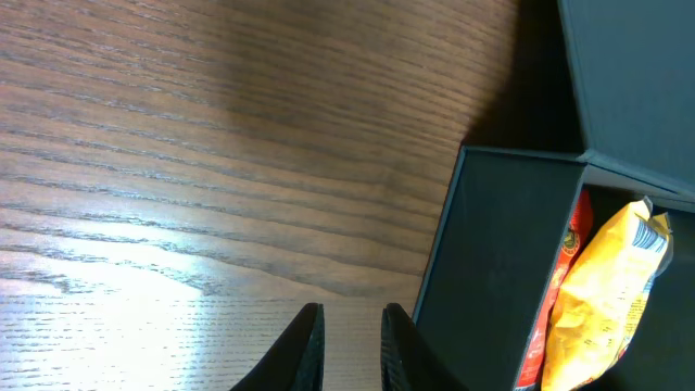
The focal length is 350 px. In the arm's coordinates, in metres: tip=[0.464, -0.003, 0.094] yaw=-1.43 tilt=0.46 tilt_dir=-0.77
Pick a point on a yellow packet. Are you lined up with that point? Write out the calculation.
Yellow packet: pixel (602, 298)
Where the gripper would land: (277, 226)
Offset right in the picture ≈ 0.203 m
Offset up in the picture ≈ -0.055 m
Picture right, in the arm's axes = (cos(yaw), sin(yaw)) = (cos(-1.43), sin(-1.43)) = (0.140, -0.990)
Picture up, in the arm's axes = (-sin(yaw), cos(yaw)) = (0.990, 0.140)
Move = offset right × picture right + offset up × picture up = 0.203 × (0.140, -0.990) + (-0.055) × (0.990, 0.140) = (-0.026, -0.209) m
Goal = tip + move = (0.464, -0.003) + (-0.026, -0.209) = (0.438, -0.212) m
Distance to move = √((-0.026)² + (-0.209)²) = 0.211 m
Lined up (within 0.02 m)? 0.211 ≥ 0.02, so no
